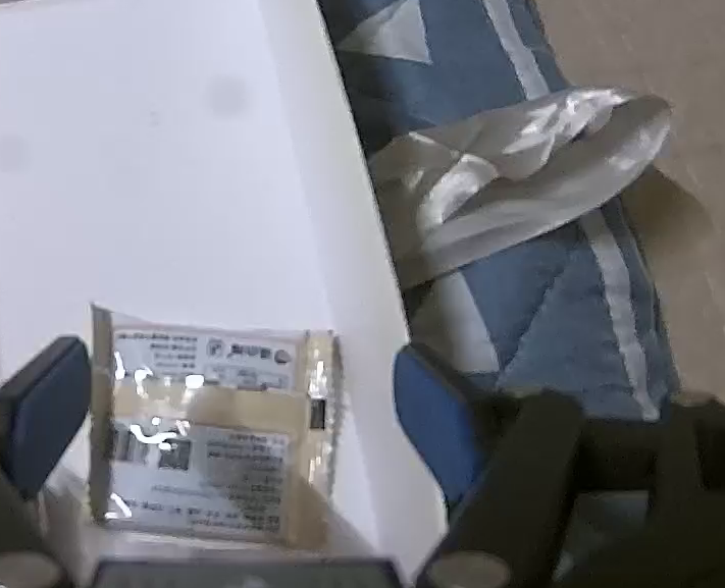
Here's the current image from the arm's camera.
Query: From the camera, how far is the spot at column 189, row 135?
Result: Approx. 25.2 centimetres.
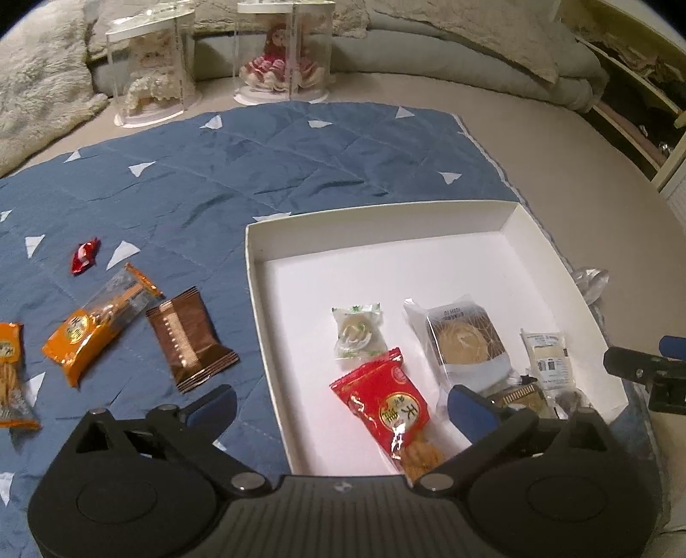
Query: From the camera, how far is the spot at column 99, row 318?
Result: Approx. 22.8 centimetres.
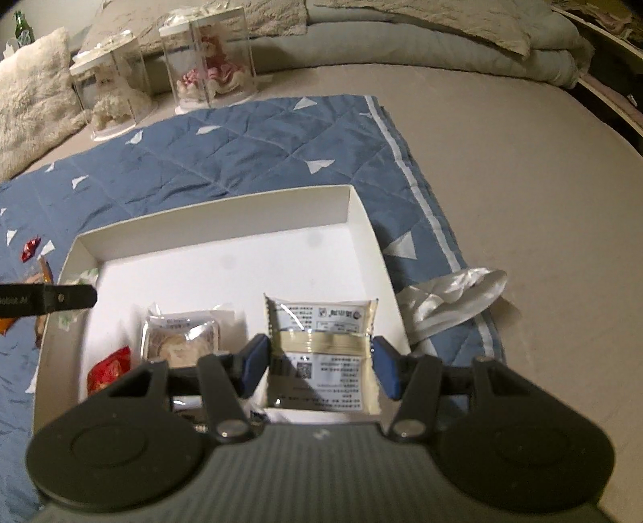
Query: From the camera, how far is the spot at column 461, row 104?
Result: Approx. 53.3 centimetres.
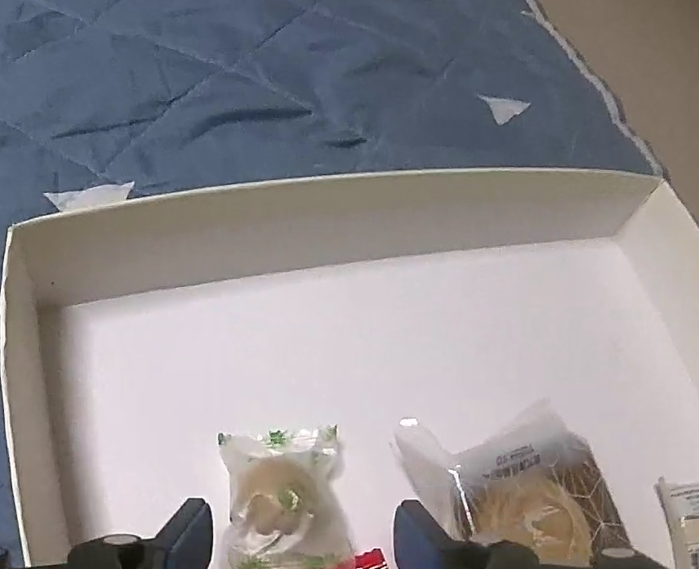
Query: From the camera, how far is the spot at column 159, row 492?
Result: Approx. 19.4 centimetres.
